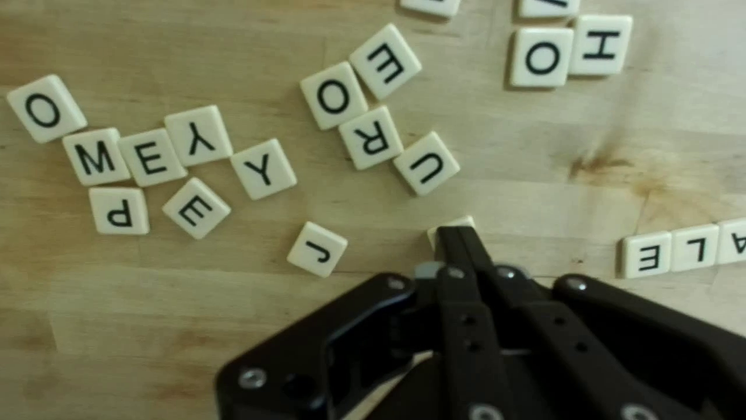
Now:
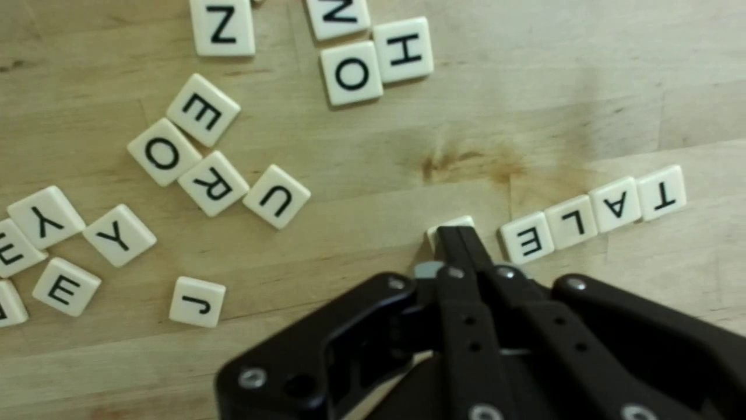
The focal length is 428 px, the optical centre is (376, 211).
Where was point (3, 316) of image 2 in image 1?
[128, 224]
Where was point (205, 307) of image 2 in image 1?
[325, 256]
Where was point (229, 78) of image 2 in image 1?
[418, 35]
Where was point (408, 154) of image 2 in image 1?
[562, 149]
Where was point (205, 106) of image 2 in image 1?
[390, 58]
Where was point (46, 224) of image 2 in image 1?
[199, 142]
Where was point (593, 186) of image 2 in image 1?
[723, 218]
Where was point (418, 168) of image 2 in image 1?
[566, 165]
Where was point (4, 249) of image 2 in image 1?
[150, 158]
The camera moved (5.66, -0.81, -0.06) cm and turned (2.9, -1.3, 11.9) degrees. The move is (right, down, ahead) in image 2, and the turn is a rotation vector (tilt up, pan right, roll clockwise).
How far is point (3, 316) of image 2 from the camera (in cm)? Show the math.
Same point in image 1: (128, 224)
Lens distortion: small
Without the rotation = (128, 224) rotated by (-2.9, 1.3, -11.9) degrees = (150, 295)
Disparity in x = 150 - 3 = 147 px
Pixels from centre = 150 - 376 = -226 px
Depth = (focal length * move right - pixels from centre * move ahead) / disparity = (428 * 5.66 - (-226) * (-0.06)) / 147 = (2422.48 - 13.56) / 147 = 2408.92 / 147 = 16.4 cm
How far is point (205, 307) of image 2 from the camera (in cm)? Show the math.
Same point in image 1: (325, 256)
Lens distortion: small
Without the rotation = (325, 256) rotated by (-2.9, 1.3, -11.9) degrees = (347, 286)
Disparity in x = 347 - 205 = 142 px
Pixels from centre = 347 - 376 = -29 px
Depth = (focal length * move right - pixels from centre * move ahead) / disparity = (428 * 5.66 - (-29) * (-0.06)) / 142 = (2422.48 - 1.74) / 142 = 2420.74 / 142 = 17.0 cm
